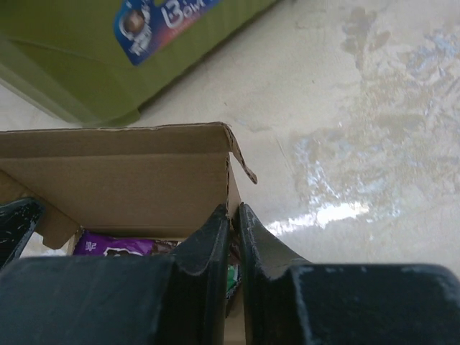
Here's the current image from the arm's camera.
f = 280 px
The distance separating the olive-green fruit bin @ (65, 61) from the fingertips is 13cm.
The approach depth from the fingertips to the box @ (139, 182) is about 1cm.
The lateral move that lines the hand up with the box @ (139, 182) is 5cm to the left.
Measured at the fingertips, my distance to the purple candy bag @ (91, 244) is 11cm.
